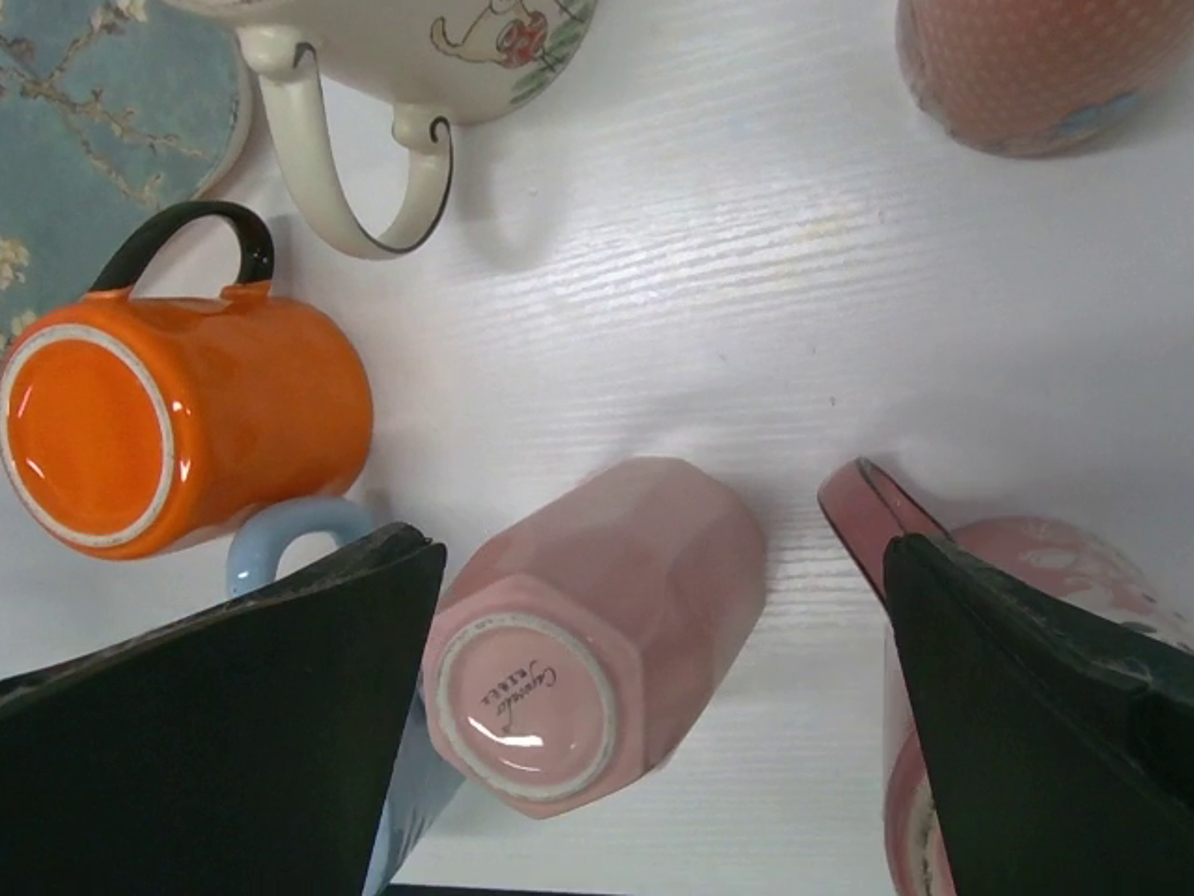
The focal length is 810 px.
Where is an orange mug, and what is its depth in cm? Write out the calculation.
Location: (181, 402)
Edge pixels: (91, 290), (251, 513)
Apparent size = √((251 - 91)² + (513 - 290)²) = 274 px
Real size ≈ 8.3 cm
Depth = focal length × real size / apparent size = 810 × 8.3 / 274 = 24.5 cm
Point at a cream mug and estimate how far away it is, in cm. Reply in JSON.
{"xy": [450, 56], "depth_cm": 23.1}
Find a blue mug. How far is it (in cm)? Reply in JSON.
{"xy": [424, 783], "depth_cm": 26.7}
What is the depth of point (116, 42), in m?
0.314
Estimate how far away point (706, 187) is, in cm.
27.1
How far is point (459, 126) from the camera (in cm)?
28.3
